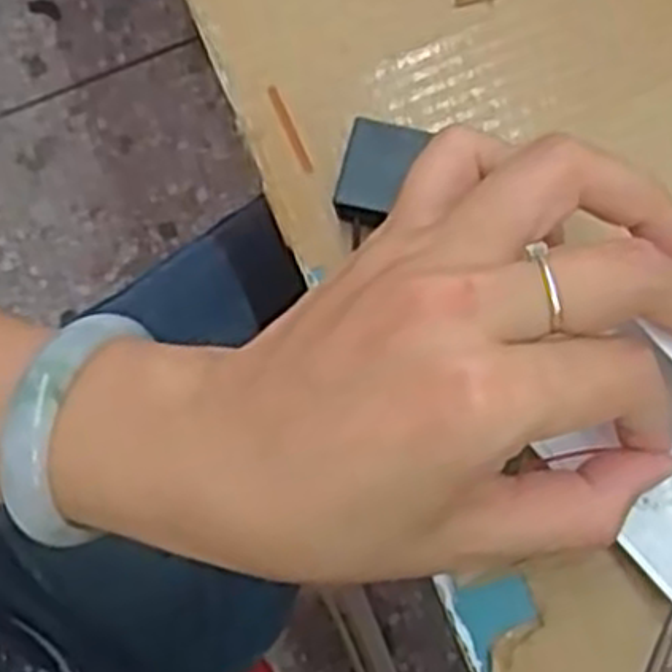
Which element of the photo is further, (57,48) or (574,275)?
(57,48)

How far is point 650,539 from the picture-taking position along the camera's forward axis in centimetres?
29.2

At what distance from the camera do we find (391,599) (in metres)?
1.050

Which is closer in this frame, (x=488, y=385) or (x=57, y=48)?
(x=488, y=385)

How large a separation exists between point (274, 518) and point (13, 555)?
0.266 metres

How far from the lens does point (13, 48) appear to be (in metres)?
1.255

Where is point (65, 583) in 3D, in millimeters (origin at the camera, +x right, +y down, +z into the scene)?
(-111, 104, 471)

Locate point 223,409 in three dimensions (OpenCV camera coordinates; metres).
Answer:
(-0.026, 0.017, 0.260)

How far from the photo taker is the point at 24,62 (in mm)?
1246

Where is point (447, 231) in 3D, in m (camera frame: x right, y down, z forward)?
(0.026, -0.024, 0.247)

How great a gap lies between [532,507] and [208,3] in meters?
0.203

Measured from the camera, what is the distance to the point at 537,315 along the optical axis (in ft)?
0.775

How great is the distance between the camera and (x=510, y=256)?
242 millimetres

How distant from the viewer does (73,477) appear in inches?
10.63

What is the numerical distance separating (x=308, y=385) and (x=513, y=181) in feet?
0.217

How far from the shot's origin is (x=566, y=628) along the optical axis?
300mm

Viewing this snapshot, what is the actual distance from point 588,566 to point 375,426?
108 millimetres

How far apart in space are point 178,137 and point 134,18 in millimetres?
151

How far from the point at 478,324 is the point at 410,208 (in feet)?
0.146

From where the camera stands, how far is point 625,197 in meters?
0.251
